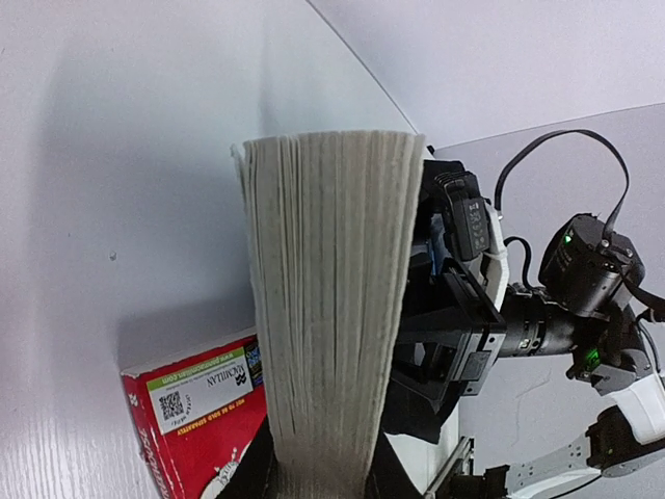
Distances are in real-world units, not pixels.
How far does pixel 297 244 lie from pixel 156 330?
0.479ft

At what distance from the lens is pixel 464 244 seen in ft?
0.694

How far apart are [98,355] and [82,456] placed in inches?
2.02

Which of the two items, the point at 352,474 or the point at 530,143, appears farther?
the point at 530,143

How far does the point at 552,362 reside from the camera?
2.153 ft

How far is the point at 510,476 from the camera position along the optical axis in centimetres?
47.2

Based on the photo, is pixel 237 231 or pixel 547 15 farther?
pixel 547 15

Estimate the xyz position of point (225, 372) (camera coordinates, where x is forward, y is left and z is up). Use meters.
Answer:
(0.185, 0.055, -0.073)

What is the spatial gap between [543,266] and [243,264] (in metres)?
0.222

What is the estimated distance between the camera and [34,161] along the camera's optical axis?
124 millimetres

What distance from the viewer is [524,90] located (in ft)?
2.076

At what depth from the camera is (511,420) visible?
67.6 cm

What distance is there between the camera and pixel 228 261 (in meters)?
0.225

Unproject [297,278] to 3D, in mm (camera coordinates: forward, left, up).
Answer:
(63, 5, -6)

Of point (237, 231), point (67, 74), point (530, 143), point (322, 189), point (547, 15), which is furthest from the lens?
point (530, 143)

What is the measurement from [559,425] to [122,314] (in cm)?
87.3

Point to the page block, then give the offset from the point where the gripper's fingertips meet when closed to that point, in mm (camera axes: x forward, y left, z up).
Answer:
(328, 312), offset (-31, -1, 39)

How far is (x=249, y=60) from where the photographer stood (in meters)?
0.277

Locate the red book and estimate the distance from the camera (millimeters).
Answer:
(197,416), 162 millimeters
